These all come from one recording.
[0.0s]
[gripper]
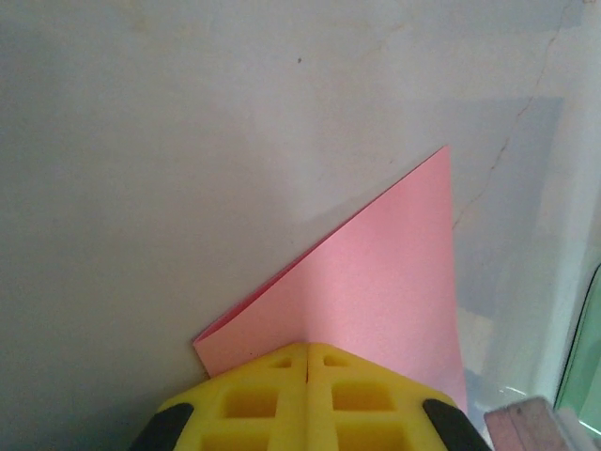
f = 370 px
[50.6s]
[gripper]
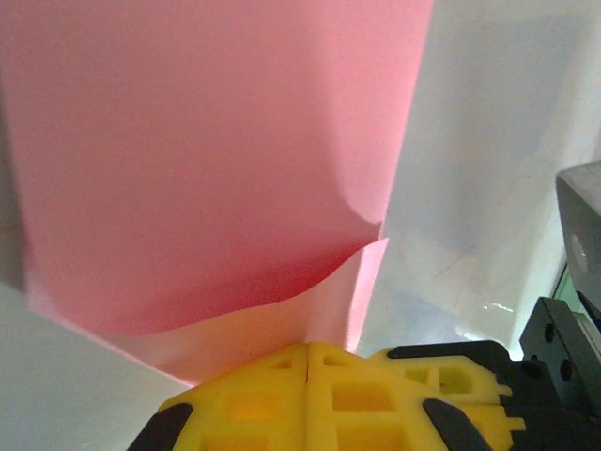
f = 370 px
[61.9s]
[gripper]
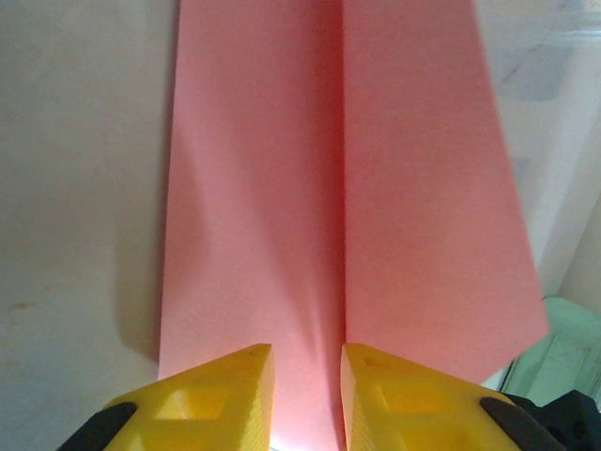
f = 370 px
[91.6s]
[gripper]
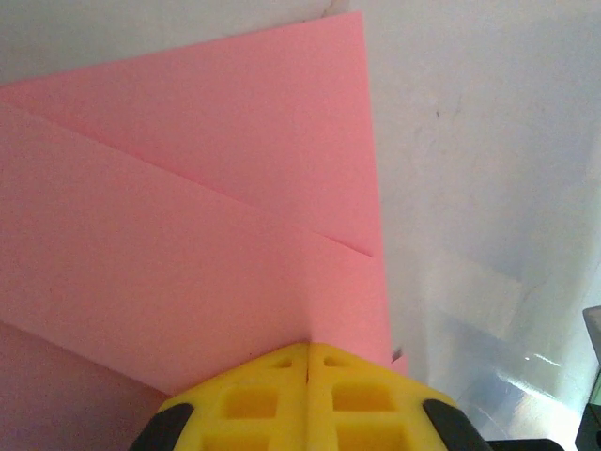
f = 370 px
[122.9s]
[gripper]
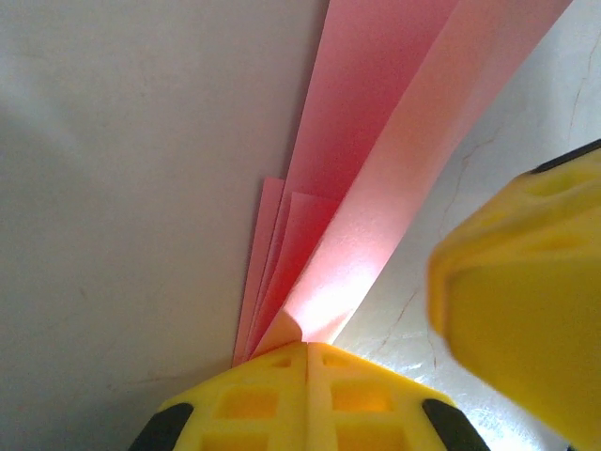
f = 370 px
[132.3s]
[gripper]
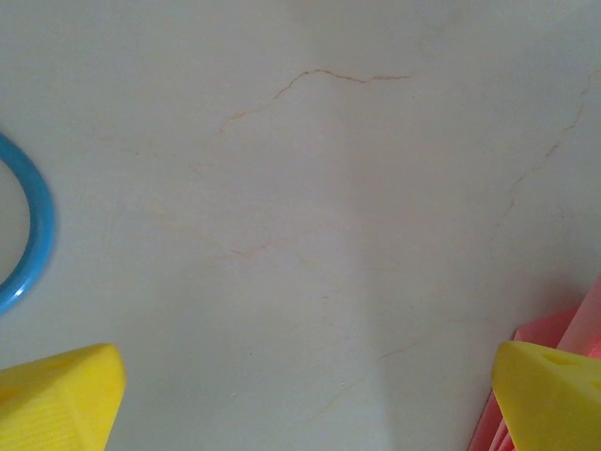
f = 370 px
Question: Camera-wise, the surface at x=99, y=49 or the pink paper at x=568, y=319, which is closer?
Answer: the surface at x=99, y=49

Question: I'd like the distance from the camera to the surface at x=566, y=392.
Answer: approx. 0.068 m

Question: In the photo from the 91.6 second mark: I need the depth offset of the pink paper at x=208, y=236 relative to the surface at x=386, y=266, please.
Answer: approx. -0.036 m

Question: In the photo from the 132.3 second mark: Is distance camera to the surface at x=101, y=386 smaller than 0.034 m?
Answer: no

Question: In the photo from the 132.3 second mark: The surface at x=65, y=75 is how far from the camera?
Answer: approx. 0.179 m

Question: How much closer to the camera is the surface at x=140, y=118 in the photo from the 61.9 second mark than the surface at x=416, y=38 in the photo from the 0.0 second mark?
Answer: 0.031 m

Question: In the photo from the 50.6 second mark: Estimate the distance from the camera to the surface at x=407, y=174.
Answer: approx. 0.125 m

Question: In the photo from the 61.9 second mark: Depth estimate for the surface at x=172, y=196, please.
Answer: approx. 0.073 m

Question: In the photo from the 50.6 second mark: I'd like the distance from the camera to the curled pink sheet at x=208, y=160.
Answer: approx. 0.074 m

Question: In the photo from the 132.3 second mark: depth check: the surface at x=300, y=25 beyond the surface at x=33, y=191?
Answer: yes

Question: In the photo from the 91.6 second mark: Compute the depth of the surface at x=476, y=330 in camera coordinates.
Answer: approx. 0.157 m

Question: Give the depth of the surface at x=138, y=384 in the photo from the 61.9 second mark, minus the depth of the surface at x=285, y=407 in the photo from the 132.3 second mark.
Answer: -0.102 m

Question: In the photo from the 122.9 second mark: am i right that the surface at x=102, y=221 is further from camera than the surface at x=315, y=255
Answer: no

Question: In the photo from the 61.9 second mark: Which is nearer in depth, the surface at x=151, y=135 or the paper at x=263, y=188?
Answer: the surface at x=151, y=135

